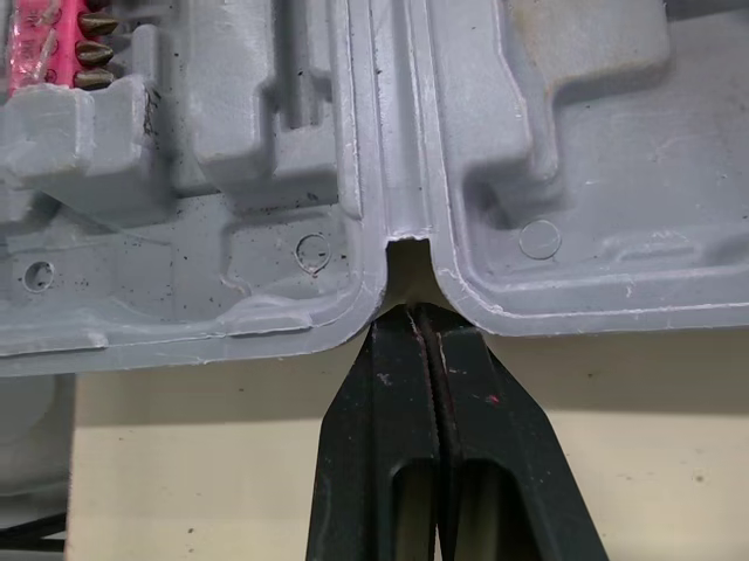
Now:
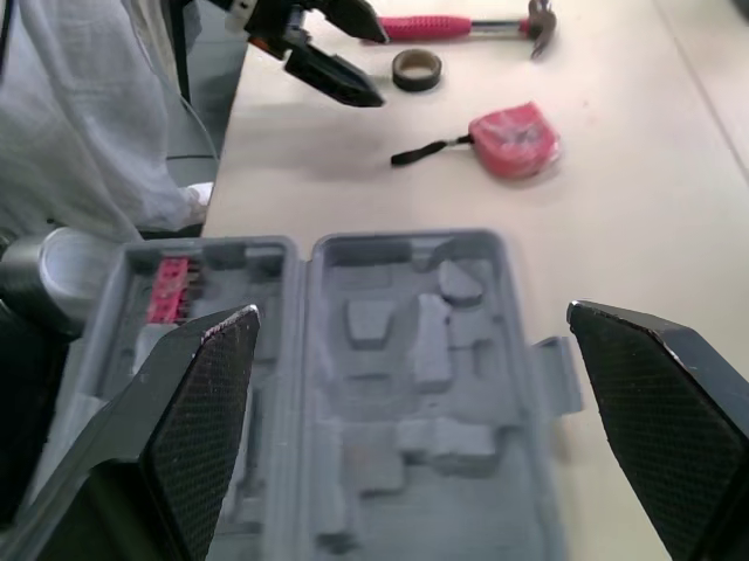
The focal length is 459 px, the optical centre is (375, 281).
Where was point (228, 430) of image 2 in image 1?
on the gripper
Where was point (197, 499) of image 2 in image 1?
on the gripper
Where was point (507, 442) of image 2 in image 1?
out of view
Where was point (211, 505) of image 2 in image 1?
on the gripper
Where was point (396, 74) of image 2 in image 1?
out of view
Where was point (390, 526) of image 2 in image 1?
[630, 155]
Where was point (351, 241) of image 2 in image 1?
out of view
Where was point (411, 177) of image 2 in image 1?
out of view
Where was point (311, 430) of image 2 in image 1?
out of view
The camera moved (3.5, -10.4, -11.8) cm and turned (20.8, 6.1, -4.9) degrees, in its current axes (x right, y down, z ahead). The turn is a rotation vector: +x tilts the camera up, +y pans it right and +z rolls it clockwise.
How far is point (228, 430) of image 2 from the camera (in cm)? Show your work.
In image 1: it moves with the camera, so can't triangulate
Estimated depth: about 8.2 cm
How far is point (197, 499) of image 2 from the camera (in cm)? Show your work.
In image 1: it moves with the camera, so can't triangulate
Estimated depth: about 6.7 cm
